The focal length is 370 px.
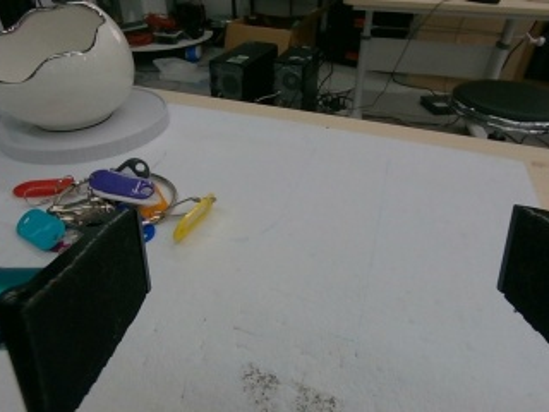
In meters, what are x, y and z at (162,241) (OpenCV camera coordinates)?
(-0.077, 0.024, 0.258)

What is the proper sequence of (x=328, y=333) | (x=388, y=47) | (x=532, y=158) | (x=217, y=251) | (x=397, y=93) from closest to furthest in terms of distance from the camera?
(x=328, y=333)
(x=217, y=251)
(x=532, y=158)
(x=388, y=47)
(x=397, y=93)

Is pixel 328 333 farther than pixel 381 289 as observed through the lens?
No

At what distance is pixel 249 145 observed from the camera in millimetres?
372

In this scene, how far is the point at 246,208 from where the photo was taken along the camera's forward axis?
0.288 meters

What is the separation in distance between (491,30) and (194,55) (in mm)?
1942

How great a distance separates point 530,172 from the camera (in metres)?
0.372

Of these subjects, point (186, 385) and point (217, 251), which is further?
point (217, 251)

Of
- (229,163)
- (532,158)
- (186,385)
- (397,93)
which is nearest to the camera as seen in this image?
(186,385)

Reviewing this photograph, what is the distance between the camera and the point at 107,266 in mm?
74

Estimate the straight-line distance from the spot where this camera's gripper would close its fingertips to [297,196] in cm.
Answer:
18.9

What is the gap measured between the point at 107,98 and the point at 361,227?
0.260 m

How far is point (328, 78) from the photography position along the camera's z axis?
2561 millimetres

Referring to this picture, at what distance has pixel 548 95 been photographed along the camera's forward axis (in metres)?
1.059

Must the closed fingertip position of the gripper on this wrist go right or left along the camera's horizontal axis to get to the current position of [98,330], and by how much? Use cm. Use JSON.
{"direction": "left", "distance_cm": 4.4}

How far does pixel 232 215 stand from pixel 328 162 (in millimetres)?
113

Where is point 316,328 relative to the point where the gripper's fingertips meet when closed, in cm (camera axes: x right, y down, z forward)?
(1.2, 6.0, 9.0)

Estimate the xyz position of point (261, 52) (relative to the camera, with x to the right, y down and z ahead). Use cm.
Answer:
(-5.9, -71.6, 173.6)

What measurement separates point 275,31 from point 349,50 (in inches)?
25.76

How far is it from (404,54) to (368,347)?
1.917m

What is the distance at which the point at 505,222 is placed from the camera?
0.904 ft

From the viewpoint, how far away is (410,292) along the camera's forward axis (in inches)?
8.74

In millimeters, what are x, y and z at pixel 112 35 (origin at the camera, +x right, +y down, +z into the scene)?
(-148, -156, 341)

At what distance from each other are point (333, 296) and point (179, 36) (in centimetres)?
293.1

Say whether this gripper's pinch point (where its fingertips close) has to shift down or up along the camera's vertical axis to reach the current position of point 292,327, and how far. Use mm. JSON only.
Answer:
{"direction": "down", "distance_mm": 60}

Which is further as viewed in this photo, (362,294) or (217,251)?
(217,251)

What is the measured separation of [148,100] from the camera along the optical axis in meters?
0.427
